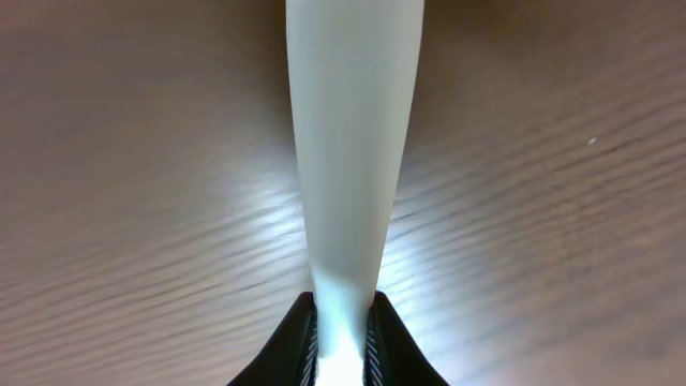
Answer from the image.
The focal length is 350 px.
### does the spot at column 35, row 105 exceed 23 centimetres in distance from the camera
No

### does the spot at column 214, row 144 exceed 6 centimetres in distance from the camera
Yes

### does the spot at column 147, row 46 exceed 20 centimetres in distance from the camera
No

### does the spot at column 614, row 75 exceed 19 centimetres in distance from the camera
No

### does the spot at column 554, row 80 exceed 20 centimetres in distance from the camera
No

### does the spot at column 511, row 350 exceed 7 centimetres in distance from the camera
Yes

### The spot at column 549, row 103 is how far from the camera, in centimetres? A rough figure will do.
About 10 centimetres

